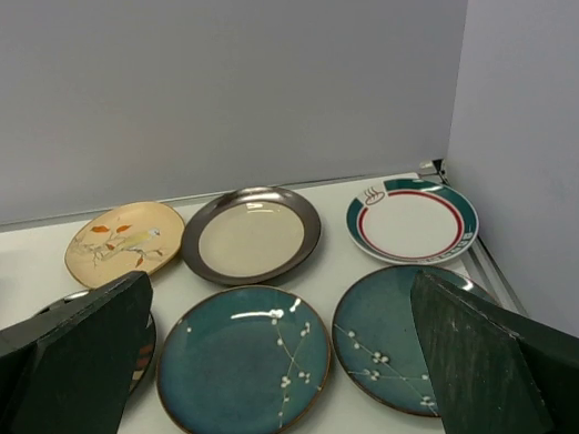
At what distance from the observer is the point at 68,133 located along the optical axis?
0.732 m

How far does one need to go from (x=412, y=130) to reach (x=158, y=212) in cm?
47.4

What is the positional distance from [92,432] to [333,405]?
0.435 m

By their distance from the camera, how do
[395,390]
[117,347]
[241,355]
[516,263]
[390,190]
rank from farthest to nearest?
[390,190] → [516,263] → [241,355] → [395,390] → [117,347]

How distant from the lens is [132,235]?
74.9 cm

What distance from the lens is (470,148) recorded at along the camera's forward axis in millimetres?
701

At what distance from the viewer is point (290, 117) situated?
2.443 ft

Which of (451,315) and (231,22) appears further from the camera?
(231,22)

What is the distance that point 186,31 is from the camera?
637mm

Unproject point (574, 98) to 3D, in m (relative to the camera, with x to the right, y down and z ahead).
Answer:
(0.282, -0.118, 0.436)

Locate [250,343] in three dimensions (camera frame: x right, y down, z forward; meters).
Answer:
(-0.051, 0.164, 0.564)

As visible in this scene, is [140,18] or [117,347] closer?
[117,347]

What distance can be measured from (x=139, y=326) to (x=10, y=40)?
2.209 feet

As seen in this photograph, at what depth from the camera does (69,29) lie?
62.1cm

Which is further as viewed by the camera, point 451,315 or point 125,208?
point 125,208

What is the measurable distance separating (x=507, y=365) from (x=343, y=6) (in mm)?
639

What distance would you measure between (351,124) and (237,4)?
27.1cm

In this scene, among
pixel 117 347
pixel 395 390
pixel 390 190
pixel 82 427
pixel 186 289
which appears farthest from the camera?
pixel 390 190

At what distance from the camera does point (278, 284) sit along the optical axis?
63.9cm

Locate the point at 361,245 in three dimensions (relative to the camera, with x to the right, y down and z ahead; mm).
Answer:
(106, 43, 656)

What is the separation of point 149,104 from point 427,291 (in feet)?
2.195

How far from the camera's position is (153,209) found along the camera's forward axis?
778 mm

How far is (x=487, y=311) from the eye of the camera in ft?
0.336
